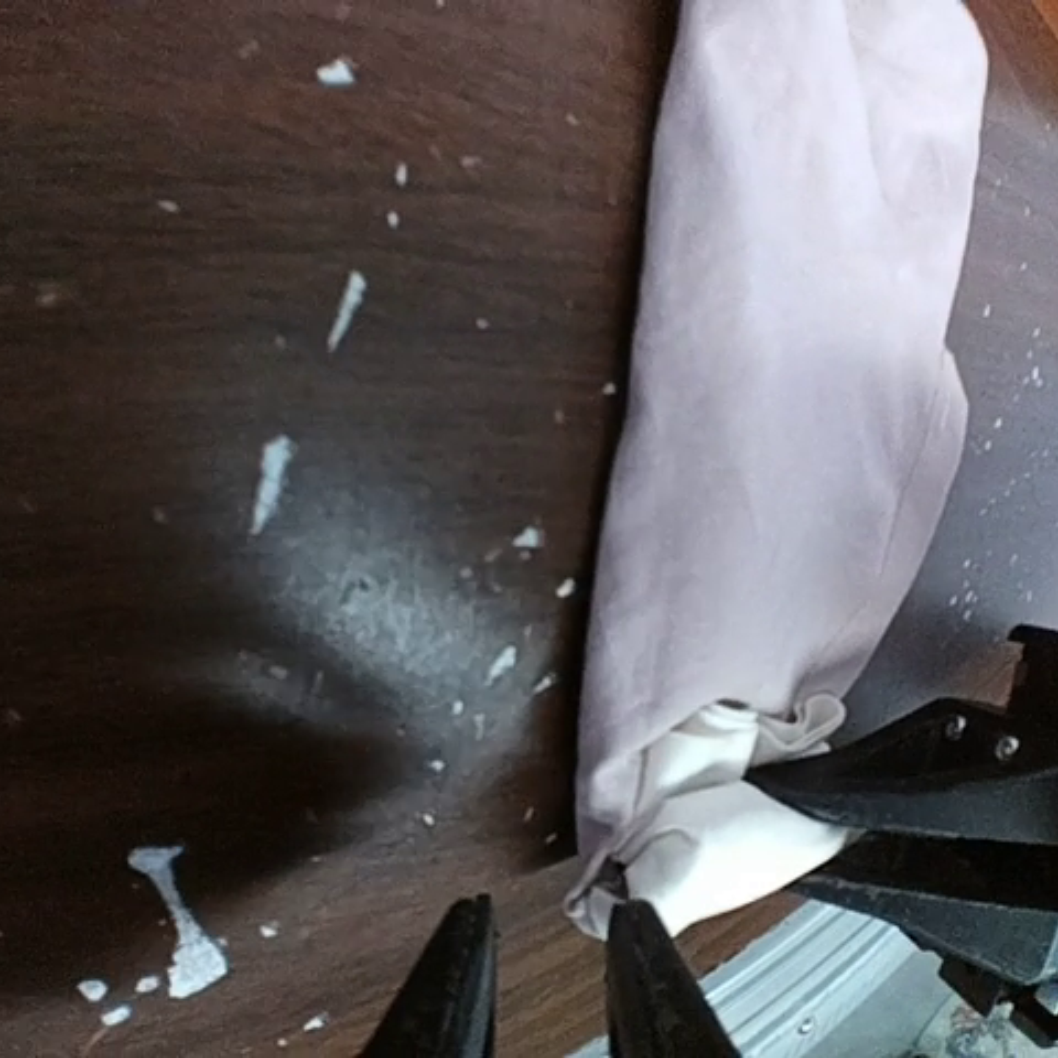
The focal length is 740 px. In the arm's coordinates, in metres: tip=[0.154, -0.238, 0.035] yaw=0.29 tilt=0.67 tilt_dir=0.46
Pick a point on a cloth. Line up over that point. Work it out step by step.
Cloth: at (796, 435)
Where the gripper would land: (446, 821)
Gap right in the image ≈ 0.071 m
Gap up in the image ≈ 0.057 m
Image right, in the arm's axes = (cos(yaw), sin(yaw)) = (cos(0.29), sin(0.29)) = (0.958, 0.286)
Image up, in the arm's axes = (-sin(yaw), cos(yaw)) = (-0.286, 0.958)
Move = gap right × image right + gap up × image up = 0.071 × (0.958, 0.286) + 0.057 × (-0.286, 0.958) = (0.052, 0.075) m
Goal = tip + move = (0.154, -0.238) + (0.052, 0.075) = (0.206, -0.163) m
Distance to move = √(0.052² + 0.075²) = 0.091 m
Lined up before moving (within 0.02 m)? 0.091 ≥ 0.02, so no
